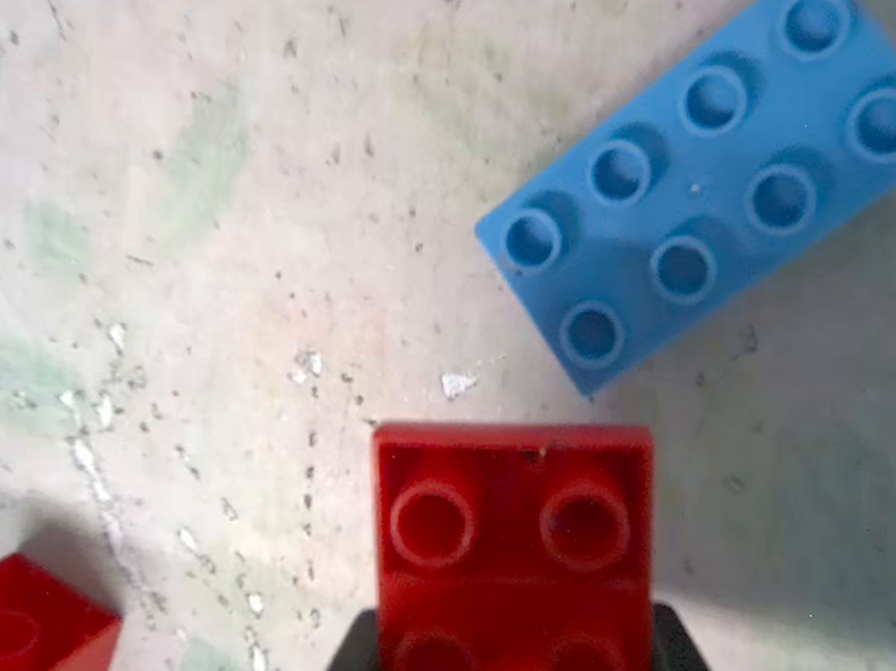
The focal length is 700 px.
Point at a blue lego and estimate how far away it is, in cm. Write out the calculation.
Position in the image: (718, 177)
Edges: (525, 306), (893, 45)
Size in the image = √((893 − 525)² + (306 − 45)²) = 451 px
Actual size ≈ 6.3 cm
Depth = focal length × actual size / size in the image = 700 × 6.3 / 451 = 9.8 cm
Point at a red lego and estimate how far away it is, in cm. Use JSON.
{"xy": [511, 540], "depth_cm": 7.5}
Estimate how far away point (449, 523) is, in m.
0.076
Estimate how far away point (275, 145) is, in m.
0.141
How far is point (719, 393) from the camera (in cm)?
12.3
